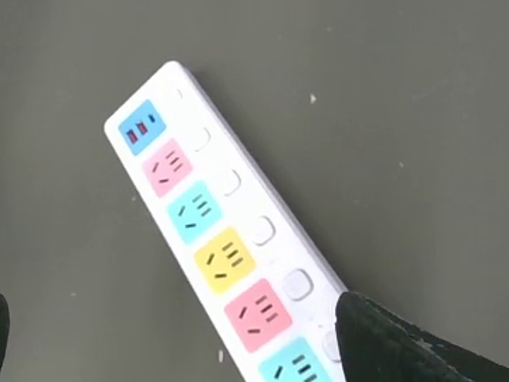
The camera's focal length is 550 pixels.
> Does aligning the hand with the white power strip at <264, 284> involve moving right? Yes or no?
Yes.
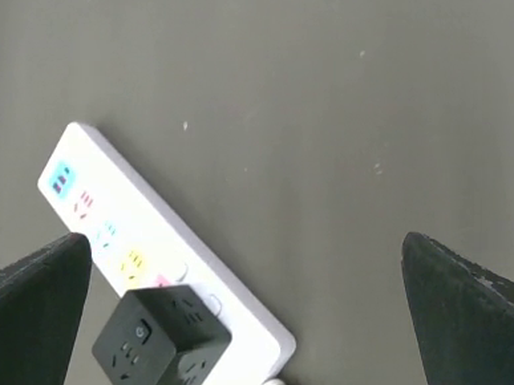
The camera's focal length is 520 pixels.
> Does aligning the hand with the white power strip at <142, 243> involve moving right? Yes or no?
No.
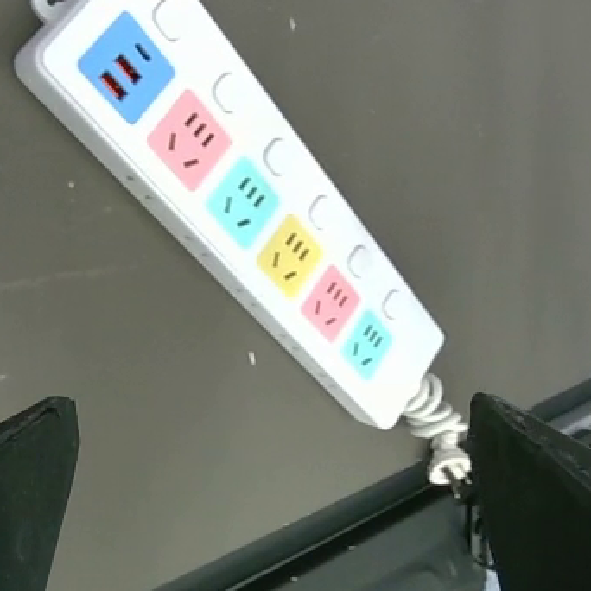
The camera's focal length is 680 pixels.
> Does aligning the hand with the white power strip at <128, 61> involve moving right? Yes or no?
No.
